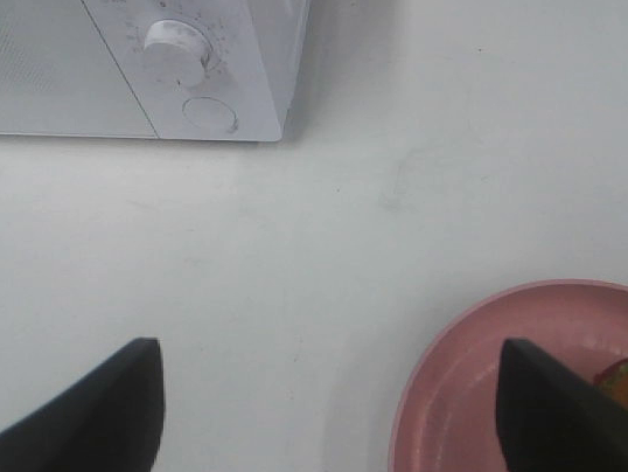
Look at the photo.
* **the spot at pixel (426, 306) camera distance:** 36 cm
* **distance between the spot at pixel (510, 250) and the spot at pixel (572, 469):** 30 cm
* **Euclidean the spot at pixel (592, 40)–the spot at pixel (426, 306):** 26 cm
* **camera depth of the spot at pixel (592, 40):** 45 cm
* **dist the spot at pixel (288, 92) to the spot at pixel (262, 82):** 6 cm
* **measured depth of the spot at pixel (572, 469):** 9 cm
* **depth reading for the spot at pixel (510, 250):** 37 cm
